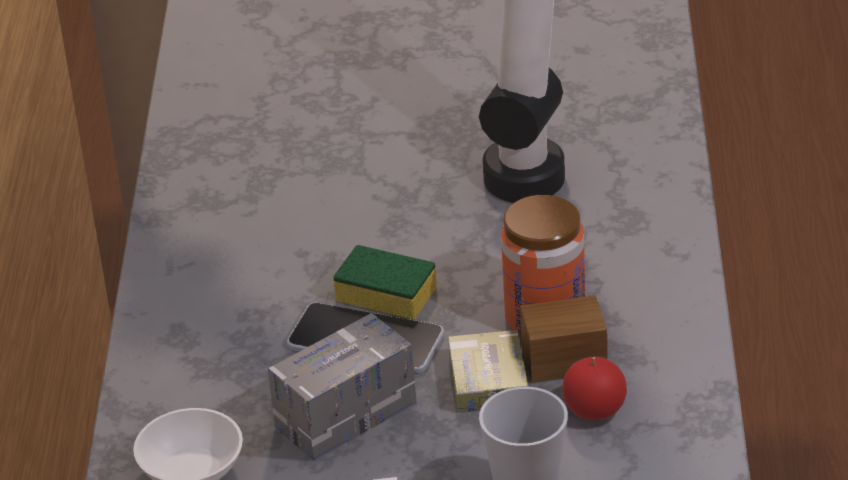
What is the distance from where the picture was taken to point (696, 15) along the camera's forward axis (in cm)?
471.6

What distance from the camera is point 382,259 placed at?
2.656m

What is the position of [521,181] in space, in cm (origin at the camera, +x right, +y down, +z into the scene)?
(10.6, -6.3, 275.4)

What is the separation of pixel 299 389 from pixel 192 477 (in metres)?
0.137

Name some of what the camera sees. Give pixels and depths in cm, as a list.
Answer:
- sponge (385, 281): 262.7 cm
- box (485, 366): 252.3 cm

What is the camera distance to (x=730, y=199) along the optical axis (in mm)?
4263

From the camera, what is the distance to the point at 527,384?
249.8cm

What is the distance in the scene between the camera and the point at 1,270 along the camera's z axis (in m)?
3.105

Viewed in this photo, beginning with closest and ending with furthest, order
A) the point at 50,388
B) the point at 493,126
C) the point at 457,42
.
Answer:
1. the point at 493,126
2. the point at 457,42
3. the point at 50,388

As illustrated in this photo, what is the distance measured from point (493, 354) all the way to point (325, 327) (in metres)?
0.189

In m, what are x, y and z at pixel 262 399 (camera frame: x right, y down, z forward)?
(-0.162, 0.160, 2.543)

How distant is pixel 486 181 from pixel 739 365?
1.241 m

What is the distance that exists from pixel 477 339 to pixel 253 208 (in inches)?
14.44

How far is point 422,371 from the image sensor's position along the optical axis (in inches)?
100.76

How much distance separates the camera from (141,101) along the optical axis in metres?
3.879

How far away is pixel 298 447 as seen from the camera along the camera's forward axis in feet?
8.141

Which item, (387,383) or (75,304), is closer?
(387,383)
